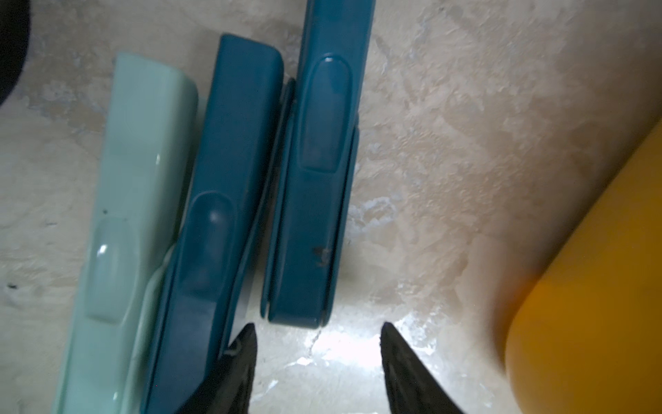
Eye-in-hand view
the tray at (590, 287) lateral offset from jaws (centimeters; positive means right):
10.0
the pale green pliers at (136, 172) left/right from fingers (centimeters; positive means right):
-5.9
the outer teal pliers at (322, 201) depth (from camera) (centimeters):
7.8
